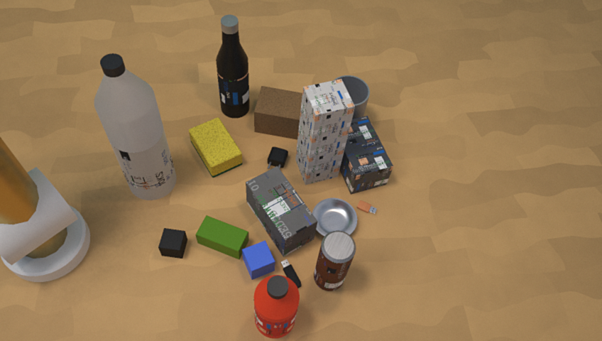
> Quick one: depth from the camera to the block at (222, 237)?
84.9 centimetres
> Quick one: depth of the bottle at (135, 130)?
74.6 centimetres
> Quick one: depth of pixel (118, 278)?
83.8 centimetres
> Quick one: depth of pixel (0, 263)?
83.7 centimetres
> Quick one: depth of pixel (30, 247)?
74.7 centimetres
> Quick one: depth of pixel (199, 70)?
109.9 centimetres
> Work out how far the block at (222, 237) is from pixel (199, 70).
42.6 centimetres
